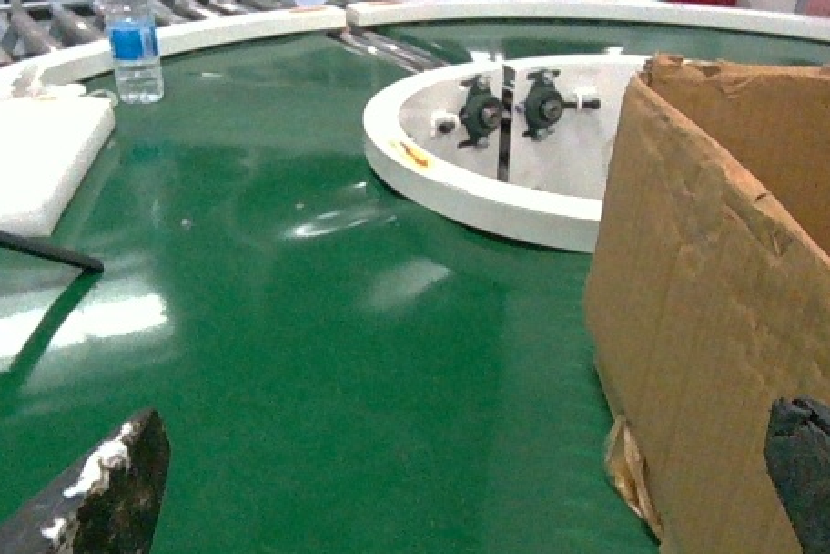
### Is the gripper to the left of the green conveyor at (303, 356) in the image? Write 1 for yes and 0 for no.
0

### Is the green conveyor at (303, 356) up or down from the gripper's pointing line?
down

